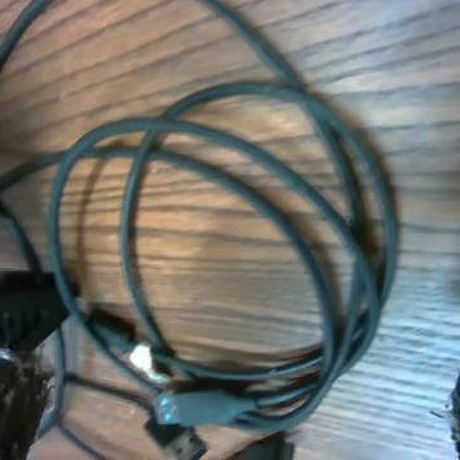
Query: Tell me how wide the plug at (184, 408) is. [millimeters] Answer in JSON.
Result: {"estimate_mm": 13}
